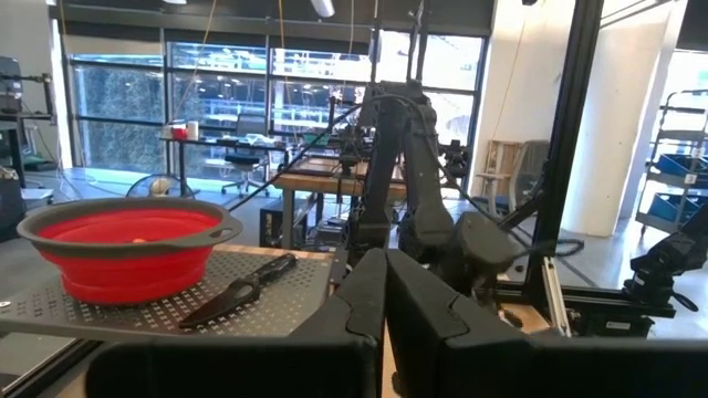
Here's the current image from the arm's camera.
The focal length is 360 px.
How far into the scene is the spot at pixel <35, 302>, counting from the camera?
~0.36 meters.
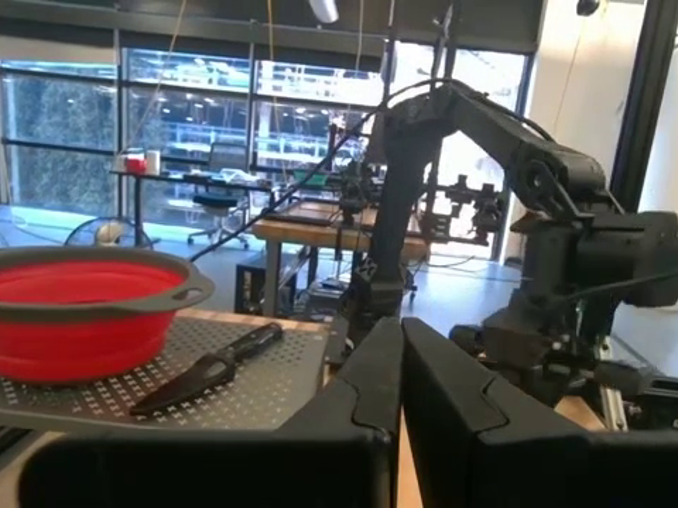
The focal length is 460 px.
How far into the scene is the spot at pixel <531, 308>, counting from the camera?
~0.41 meters.
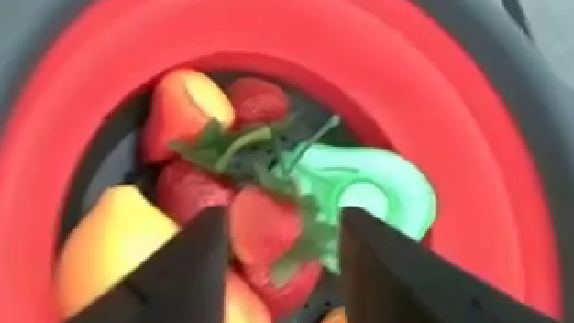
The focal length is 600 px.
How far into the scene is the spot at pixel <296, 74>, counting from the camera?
~0.23 meters.
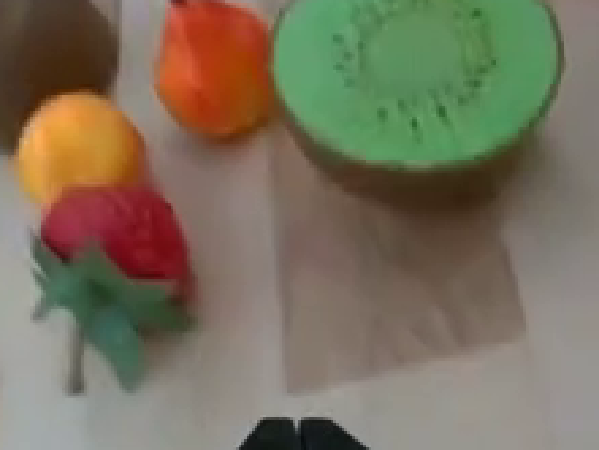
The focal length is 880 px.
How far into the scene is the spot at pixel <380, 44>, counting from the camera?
~0.16 meters.
